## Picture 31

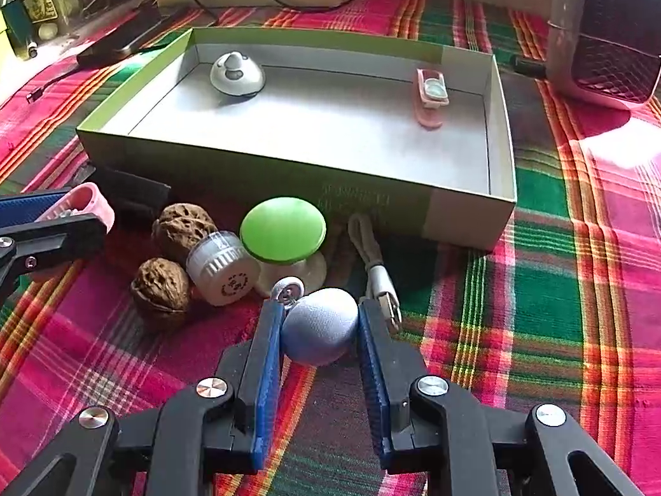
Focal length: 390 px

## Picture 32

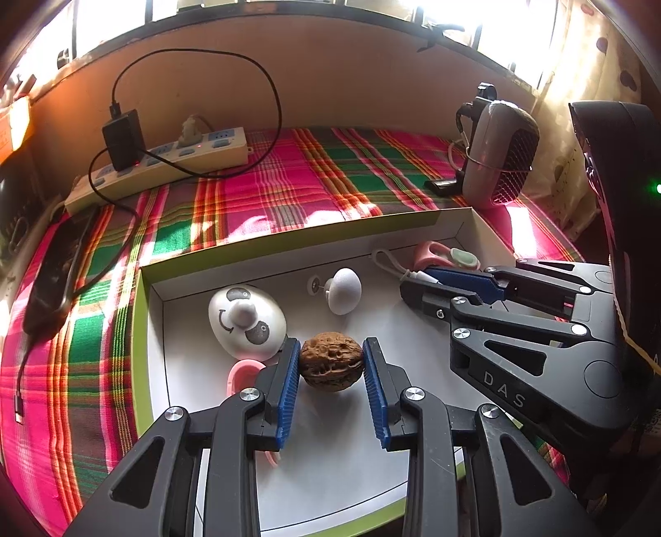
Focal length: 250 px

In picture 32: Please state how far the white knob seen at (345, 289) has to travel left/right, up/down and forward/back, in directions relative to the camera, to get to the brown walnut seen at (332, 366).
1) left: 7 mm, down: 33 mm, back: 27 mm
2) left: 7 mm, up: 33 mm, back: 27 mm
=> 1)
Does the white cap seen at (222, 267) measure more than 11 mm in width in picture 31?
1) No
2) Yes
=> 2)
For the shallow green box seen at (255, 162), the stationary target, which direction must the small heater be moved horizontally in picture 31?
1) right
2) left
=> 2)
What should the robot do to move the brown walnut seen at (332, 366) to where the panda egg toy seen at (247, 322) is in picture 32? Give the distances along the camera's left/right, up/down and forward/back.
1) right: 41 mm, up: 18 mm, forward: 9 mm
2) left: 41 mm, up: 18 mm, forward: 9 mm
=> 2)
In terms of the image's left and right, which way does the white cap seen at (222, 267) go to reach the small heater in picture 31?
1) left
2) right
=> 2)
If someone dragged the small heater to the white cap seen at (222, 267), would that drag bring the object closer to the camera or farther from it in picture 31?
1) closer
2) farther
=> 1)
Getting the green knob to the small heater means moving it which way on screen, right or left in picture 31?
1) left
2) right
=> 2)
